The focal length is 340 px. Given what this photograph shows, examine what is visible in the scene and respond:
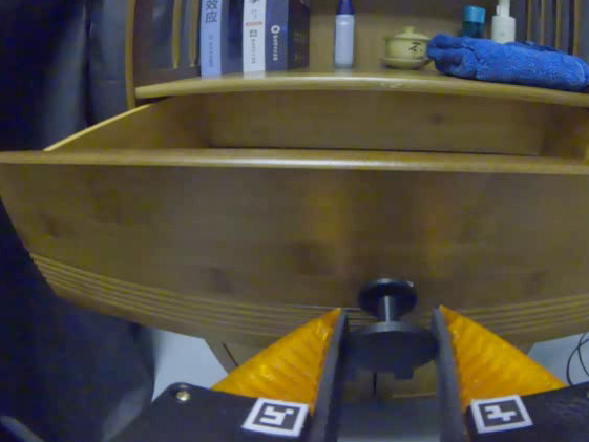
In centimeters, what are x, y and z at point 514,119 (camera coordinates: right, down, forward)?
(28.5, -15.3, 36.6)

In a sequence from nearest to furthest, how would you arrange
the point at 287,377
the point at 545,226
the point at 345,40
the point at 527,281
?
the point at 287,377
the point at 545,226
the point at 527,281
the point at 345,40

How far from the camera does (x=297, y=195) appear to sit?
14.1cm

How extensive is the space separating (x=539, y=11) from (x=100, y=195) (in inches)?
25.29

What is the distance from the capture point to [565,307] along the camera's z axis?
0.152 m

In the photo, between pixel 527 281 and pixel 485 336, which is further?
pixel 527 281

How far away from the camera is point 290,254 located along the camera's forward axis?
0.161 m

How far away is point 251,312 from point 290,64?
0.429 meters

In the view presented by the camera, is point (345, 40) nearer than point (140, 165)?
No

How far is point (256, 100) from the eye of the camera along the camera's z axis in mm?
425

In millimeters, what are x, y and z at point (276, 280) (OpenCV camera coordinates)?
(-10, 34, 173)

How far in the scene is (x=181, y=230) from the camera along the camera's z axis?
0.550 feet

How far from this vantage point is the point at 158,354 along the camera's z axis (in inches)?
31.63

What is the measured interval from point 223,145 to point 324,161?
37.3 cm

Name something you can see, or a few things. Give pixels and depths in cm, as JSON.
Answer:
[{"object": "small white bottle", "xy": [343, 34], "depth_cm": 46.2}, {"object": "folded blue towel", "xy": [511, 62], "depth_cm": 27.1}, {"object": "pump bottle", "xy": [502, 18], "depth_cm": 40.6}, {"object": "dark round knob", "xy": [387, 340], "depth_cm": 12.2}, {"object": "lidded ceramic jar", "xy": [406, 48], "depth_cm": 44.7}, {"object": "wooden drawer", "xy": [364, 225], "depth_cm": 14.3}]

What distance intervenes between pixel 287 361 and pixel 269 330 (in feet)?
0.292

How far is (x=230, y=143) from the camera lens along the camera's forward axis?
18.49 inches

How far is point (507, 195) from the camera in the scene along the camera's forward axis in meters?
0.122
